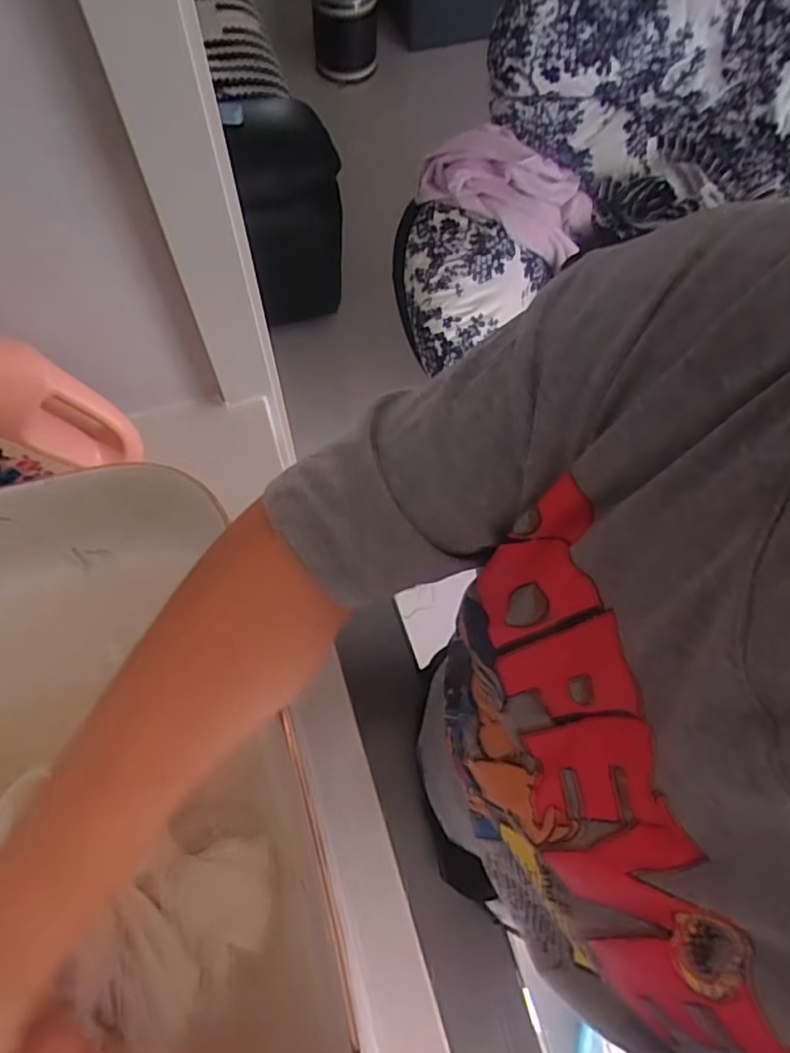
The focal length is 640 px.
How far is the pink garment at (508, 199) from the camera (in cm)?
131.2
